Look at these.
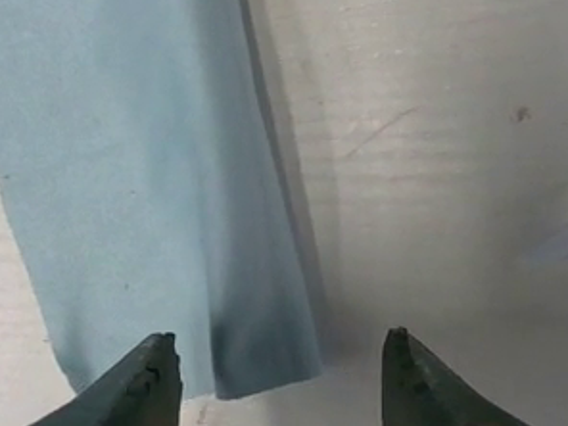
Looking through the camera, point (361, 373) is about 16.1 centimetres away.
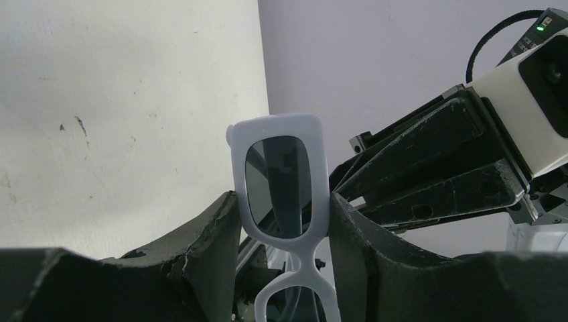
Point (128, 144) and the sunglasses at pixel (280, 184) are 20.8 centimetres apart.
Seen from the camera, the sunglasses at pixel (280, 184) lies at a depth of 14.1 centimetres.
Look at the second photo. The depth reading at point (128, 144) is 27.7 centimetres.
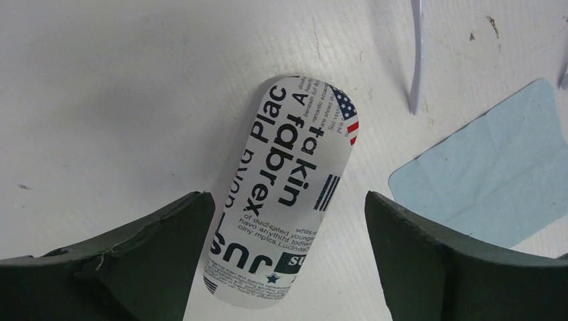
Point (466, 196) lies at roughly 23.8 centimetres from the camera.
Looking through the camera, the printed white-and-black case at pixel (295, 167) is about 16.5 centimetres away.
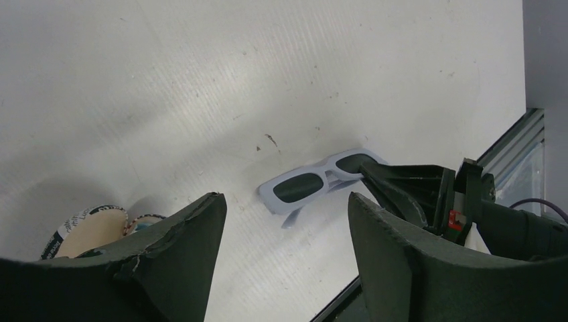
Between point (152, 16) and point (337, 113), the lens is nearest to point (152, 16).
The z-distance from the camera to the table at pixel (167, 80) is 22.7 centimetres.
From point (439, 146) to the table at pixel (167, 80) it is 38.0 centimetres.
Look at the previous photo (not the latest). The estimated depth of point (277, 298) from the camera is 19.5 centimetres.
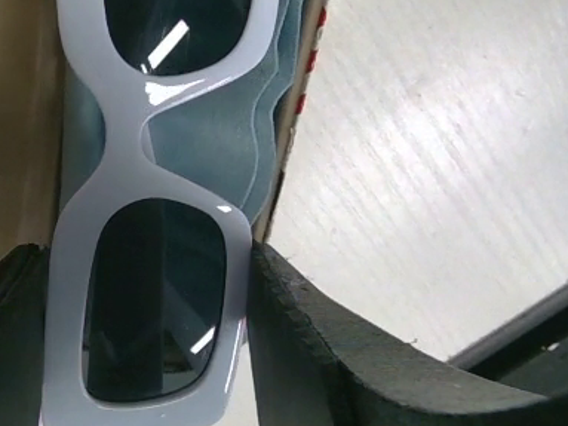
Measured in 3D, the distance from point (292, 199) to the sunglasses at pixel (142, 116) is 9.3 centimetres.
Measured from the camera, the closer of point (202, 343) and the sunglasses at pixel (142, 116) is the sunglasses at pixel (142, 116).
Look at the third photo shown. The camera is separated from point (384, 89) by 19.6 centimetres.
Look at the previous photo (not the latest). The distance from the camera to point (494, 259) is 6.6 centimetres.
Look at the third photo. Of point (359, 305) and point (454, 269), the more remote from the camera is point (359, 305).
